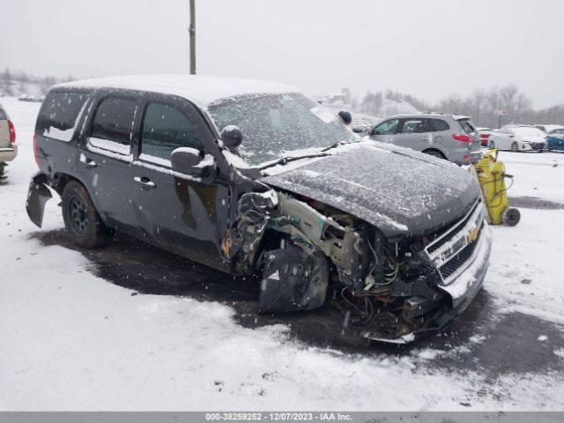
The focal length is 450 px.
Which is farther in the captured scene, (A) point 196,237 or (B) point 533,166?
(B) point 533,166

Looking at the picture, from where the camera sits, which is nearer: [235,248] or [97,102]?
[235,248]

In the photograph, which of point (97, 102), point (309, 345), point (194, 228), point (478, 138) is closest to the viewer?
point (309, 345)

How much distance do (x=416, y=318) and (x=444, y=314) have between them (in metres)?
0.21

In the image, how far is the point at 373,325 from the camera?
3.39 metres

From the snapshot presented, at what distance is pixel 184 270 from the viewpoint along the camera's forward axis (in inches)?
187

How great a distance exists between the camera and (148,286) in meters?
4.32

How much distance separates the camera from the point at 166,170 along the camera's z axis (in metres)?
4.05

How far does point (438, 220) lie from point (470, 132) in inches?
341

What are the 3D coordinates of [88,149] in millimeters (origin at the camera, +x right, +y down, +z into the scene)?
(-2078, -668, 4828)

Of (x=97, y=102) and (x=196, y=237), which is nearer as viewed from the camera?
(x=196, y=237)

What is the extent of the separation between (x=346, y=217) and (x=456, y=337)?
1.27 m

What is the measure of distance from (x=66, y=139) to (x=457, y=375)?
4581mm

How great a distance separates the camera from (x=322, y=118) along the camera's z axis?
4.84m

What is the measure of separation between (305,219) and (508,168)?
11698mm

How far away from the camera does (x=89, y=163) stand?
4.80 meters

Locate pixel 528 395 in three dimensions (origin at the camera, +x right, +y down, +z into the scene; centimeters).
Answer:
(151, 112, 275)

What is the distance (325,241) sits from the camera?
3289 millimetres

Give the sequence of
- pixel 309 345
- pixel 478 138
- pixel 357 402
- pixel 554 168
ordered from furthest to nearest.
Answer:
1. pixel 554 168
2. pixel 478 138
3. pixel 309 345
4. pixel 357 402

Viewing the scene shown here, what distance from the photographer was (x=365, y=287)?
3.18m

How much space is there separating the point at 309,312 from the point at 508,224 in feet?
13.4

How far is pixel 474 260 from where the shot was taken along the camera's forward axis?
3.57 m

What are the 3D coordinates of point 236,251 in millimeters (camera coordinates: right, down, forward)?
(-369, 326, 3654)
